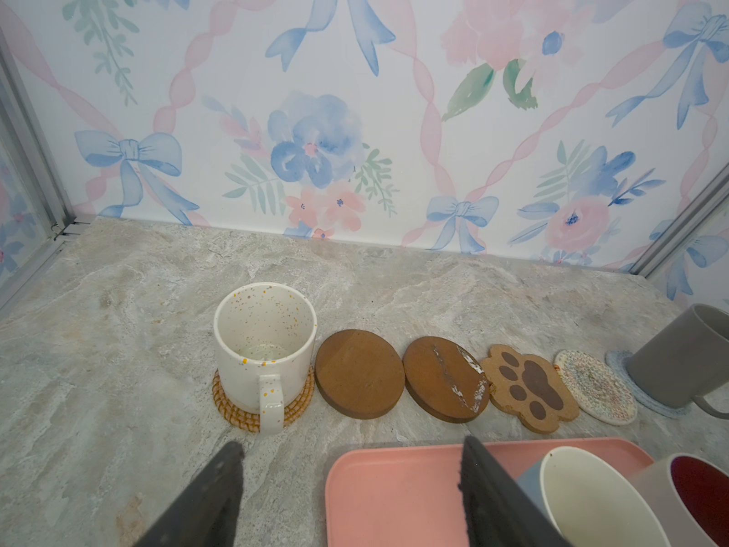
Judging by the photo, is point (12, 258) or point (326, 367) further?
point (12, 258)

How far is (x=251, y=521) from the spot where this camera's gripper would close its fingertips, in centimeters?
21.9

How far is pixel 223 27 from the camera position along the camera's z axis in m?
0.383

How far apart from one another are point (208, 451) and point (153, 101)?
431mm

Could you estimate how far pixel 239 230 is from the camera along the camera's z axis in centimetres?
54.5

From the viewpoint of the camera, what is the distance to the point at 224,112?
437 mm

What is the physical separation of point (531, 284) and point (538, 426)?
0.290 metres

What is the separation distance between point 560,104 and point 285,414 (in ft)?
1.955

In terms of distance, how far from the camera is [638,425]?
0.404 meters

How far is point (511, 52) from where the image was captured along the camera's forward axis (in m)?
0.462

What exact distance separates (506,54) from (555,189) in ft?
0.863

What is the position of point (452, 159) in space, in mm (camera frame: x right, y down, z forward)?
(149, -184, 541)

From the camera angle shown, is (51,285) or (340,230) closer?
(51,285)

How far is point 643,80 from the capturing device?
522mm

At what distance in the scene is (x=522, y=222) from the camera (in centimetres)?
64.4

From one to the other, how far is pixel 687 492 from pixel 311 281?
0.450 metres

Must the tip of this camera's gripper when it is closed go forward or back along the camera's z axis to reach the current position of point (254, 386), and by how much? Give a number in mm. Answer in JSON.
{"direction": "forward", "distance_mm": 153}

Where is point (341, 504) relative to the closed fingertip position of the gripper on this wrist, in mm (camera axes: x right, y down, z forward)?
(-16, 137, 169)

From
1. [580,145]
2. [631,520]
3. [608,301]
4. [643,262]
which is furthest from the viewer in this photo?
[643,262]

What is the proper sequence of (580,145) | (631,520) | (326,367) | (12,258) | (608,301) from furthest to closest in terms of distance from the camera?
(608,301) > (580,145) > (12,258) > (326,367) > (631,520)

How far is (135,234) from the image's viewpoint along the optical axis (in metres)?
0.450

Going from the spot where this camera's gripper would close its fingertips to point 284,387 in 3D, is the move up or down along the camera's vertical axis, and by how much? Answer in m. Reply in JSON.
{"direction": "down", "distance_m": 0.042}

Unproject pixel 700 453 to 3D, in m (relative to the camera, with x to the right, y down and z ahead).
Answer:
(0.409, 0.206, 0.396)

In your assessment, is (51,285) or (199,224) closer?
(51,285)

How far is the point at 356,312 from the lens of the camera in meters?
0.439

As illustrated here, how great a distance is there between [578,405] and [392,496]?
28.3 cm

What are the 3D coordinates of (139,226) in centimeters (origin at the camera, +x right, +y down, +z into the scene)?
(-35.8, -7.0, 46.6)
